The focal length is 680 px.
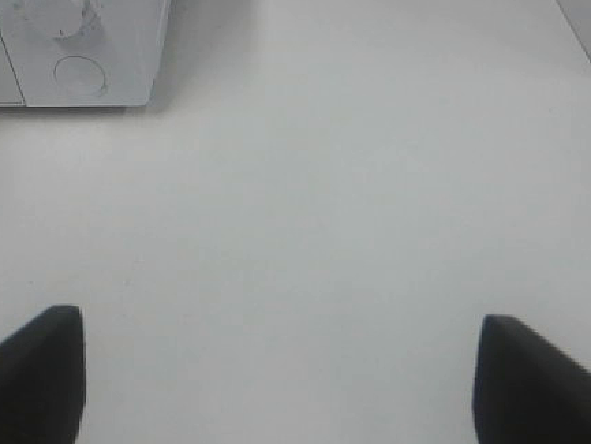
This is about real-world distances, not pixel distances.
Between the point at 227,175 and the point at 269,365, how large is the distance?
14.7 centimetres

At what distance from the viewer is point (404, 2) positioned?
1.984 ft

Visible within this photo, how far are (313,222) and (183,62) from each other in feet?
0.66

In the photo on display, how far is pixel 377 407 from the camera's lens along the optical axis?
0.36 m

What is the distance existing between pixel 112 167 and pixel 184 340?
15.2 centimetres

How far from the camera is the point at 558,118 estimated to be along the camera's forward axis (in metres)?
0.51

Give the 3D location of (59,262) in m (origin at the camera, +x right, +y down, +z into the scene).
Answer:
(-0.147, 0.025, 0.427)

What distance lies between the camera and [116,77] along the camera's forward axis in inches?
19.08

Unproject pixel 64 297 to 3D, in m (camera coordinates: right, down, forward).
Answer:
(-0.138, 0.045, 0.411)

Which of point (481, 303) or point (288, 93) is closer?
point (481, 303)

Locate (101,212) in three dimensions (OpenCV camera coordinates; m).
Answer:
(-0.128, -0.006, 0.451)

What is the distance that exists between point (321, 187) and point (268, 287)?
0.09 metres

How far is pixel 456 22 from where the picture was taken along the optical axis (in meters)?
0.58

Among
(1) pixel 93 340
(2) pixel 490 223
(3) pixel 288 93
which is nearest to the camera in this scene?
(1) pixel 93 340

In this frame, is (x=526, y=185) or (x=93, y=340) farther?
(x=526, y=185)

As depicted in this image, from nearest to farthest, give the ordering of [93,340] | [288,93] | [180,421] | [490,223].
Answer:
[93,340] → [180,421] → [490,223] → [288,93]

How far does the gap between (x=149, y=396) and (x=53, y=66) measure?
0.24 meters

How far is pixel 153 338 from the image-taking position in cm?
39.2

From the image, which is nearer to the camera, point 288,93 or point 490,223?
point 490,223

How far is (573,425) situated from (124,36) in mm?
428

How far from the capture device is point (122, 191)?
463 millimetres

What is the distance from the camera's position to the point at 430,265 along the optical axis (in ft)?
1.38

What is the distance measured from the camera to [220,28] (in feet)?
1.92
